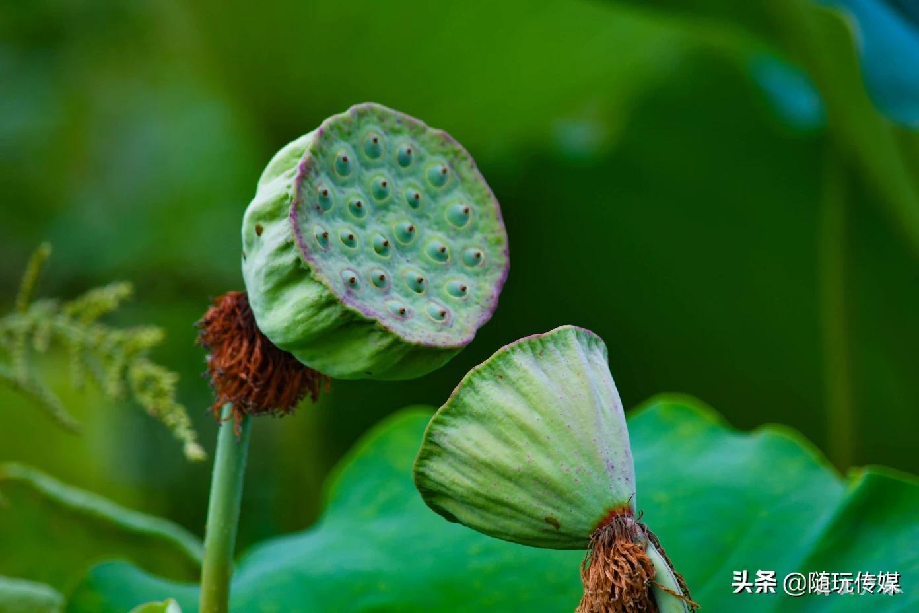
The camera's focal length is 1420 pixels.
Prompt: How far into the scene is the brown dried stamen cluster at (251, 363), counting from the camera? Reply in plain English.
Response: 0.469 m.

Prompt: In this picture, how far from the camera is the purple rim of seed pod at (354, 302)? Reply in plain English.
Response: It's 0.438 m away.

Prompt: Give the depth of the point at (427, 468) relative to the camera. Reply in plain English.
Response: About 0.429 m from the camera.

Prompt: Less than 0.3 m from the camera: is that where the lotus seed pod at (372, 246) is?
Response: nope

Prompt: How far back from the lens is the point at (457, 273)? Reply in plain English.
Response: About 0.471 m.

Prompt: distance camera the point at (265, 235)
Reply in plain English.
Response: About 0.446 m from the camera.

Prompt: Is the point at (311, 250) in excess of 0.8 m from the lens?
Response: nope

